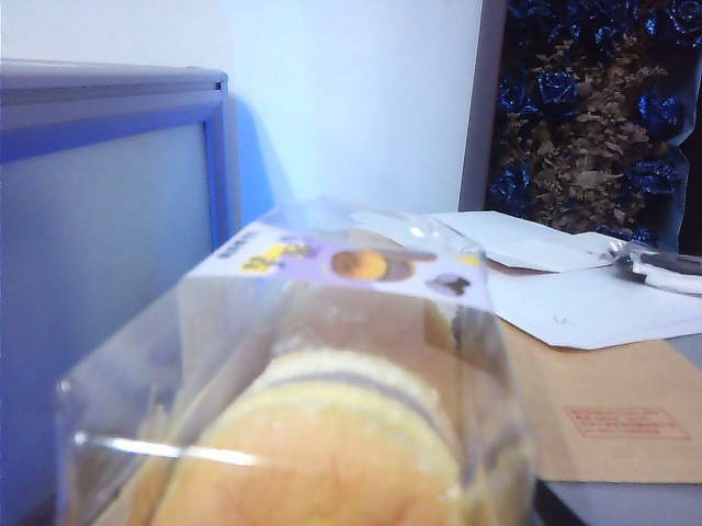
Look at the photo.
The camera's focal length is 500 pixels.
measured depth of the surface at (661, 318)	247 millimeters
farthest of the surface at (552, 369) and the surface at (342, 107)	the surface at (342, 107)
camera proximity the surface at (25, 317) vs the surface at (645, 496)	the surface at (645, 496)
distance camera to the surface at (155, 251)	462 millimeters
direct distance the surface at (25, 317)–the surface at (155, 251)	164 millimeters
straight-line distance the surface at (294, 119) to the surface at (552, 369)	506 millimeters
